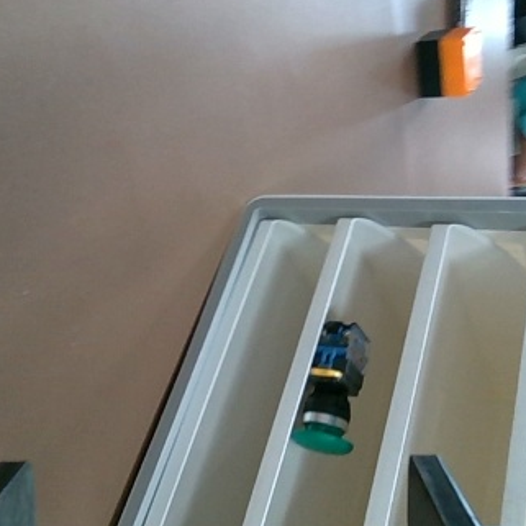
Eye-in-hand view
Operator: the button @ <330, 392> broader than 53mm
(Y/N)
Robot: N
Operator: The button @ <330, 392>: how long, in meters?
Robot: Approximately 0.080m
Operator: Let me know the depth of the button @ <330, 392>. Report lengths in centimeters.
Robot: Approximately 39.0cm
